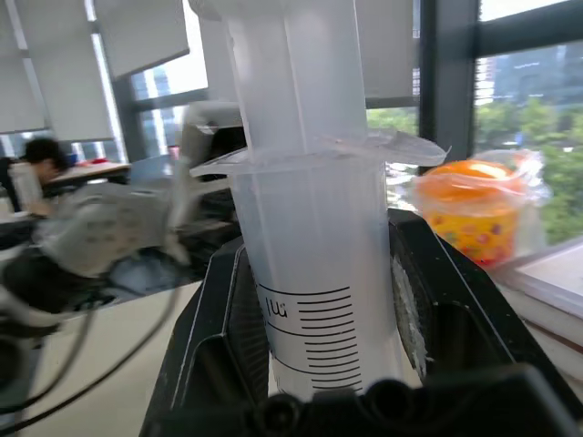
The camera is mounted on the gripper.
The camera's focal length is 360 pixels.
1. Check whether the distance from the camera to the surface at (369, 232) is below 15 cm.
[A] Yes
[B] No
A
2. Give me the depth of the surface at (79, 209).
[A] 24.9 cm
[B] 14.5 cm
A
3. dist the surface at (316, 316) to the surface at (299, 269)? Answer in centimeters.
1.2 cm
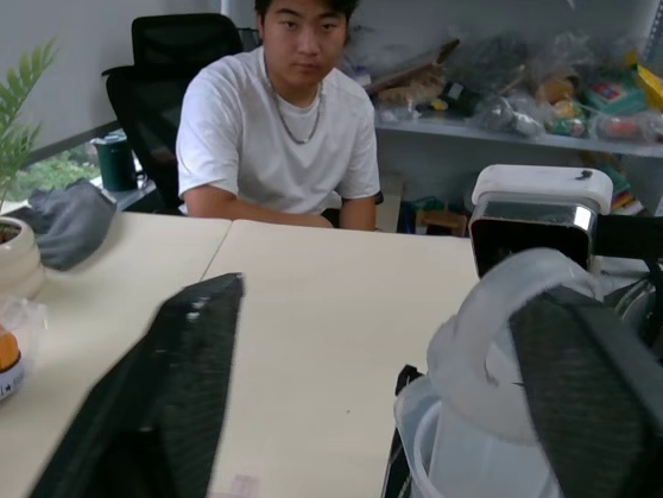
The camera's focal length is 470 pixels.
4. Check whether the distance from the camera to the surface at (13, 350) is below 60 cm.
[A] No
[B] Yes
B
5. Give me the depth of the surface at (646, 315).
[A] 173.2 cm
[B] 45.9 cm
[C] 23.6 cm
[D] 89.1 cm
C
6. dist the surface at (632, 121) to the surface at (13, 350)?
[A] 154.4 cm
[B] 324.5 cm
A
